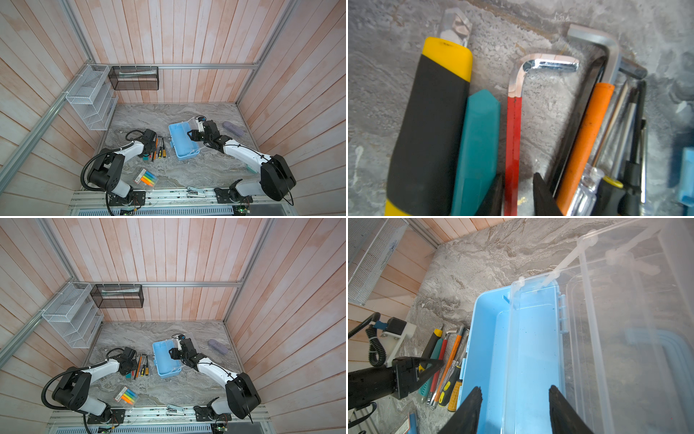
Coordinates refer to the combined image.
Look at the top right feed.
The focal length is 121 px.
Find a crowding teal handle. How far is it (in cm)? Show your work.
Location: (479, 134)
Edge pixels: (459, 151), (497, 157)
Size in the image = sqrt((497 - 459)**2 + (157 - 151)**2) = 38 px
Actual size ~ 2.6 cm
Distance from the camera = focal length * actual size / size in the image = 121 * 2.6 / 38 = 8.3 cm
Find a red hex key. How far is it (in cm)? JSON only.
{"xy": [514, 130], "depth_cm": 8.7}
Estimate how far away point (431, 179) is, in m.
0.075
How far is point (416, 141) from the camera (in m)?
0.074
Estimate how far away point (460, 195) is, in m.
0.078
